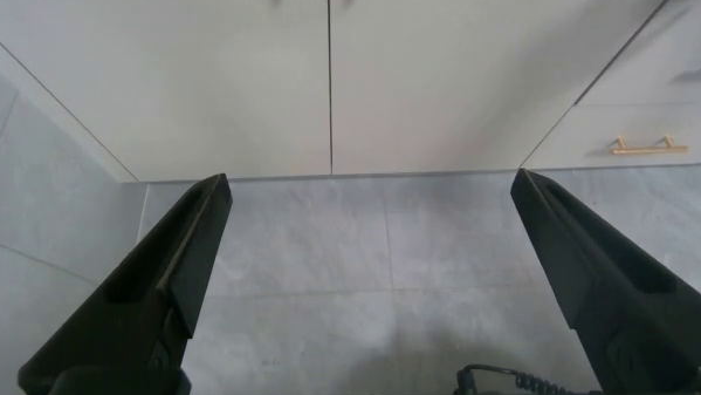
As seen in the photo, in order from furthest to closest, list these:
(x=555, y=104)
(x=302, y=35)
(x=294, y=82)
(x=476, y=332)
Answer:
(x=476, y=332) → (x=555, y=104) → (x=294, y=82) → (x=302, y=35)

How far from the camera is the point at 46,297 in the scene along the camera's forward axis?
0.56 metres

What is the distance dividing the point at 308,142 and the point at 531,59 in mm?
373

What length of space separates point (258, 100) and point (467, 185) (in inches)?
21.88

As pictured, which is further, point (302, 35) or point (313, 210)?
point (313, 210)

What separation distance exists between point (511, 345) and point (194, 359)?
0.64 meters

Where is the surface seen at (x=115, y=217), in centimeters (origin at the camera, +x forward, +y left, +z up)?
(73.6, 46.4, -3.9)

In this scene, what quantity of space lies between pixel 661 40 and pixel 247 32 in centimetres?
55.5

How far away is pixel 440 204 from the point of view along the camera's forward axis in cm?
89.5

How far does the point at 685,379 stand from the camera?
0.218 ft

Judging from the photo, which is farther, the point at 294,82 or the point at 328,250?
the point at 328,250

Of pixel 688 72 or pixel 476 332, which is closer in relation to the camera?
pixel 688 72

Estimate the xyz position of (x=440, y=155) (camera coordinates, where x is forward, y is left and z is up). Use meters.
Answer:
(0.757, -0.176, 0.083)

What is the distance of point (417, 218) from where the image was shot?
0.88m

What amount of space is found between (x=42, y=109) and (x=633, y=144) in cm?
104.9

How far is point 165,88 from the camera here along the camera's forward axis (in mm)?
529

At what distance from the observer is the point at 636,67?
0.57 m

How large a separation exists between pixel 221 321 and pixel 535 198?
0.77 metres

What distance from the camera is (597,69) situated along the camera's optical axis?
0.57 metres

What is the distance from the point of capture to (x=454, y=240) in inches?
34.09

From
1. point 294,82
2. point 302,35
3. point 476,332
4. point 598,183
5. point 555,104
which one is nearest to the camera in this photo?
point 302,35

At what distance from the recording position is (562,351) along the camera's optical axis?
77.6cm

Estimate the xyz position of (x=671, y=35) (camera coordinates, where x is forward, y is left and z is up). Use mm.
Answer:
(517, -432, 218)
